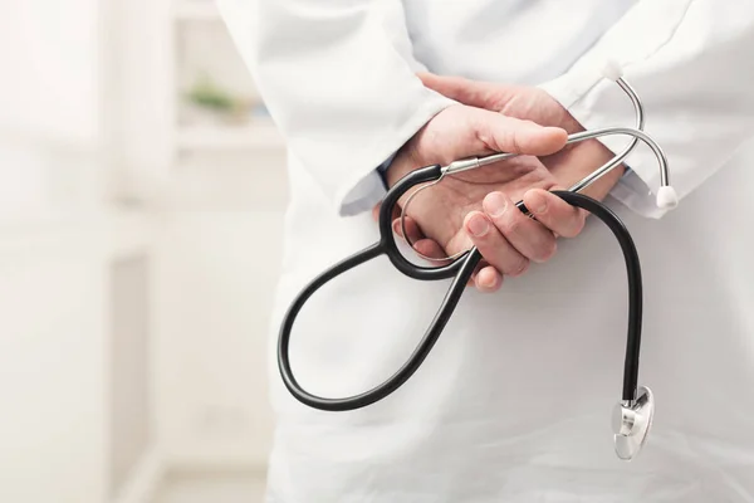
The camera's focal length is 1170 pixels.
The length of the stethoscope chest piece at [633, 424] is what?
Roughly 47 millimeters.
